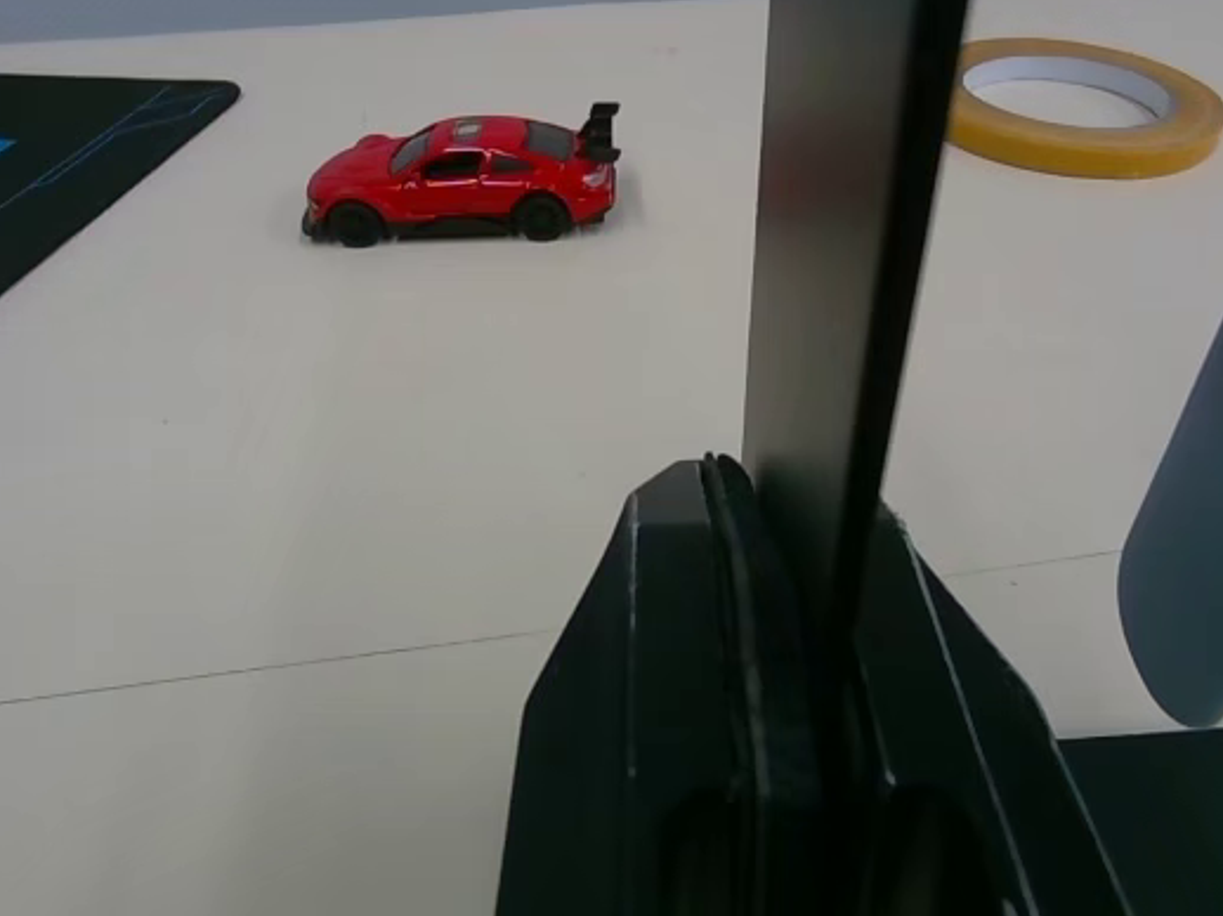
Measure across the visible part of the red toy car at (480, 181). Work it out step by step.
Physical size: about 10.0 cm
Opposite edges: (307, 200), (612, 167)
Size in pixels = sqrt((612 - 307)^2 + (200 - 167)^2) = 307 px
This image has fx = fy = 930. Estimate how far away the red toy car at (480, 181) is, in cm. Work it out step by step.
Distance from the camera = focal length * physical size / size in pixels = 930 * 10.0 / 307 = 30.3 cm
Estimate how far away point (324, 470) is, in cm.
21.6
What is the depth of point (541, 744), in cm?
6.3
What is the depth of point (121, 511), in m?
0.207
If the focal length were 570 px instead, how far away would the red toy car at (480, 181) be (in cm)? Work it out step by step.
Distance from the camera = focal length * physical size / size in pixels = 570 * 10.0 / 307 = 18.6 cm
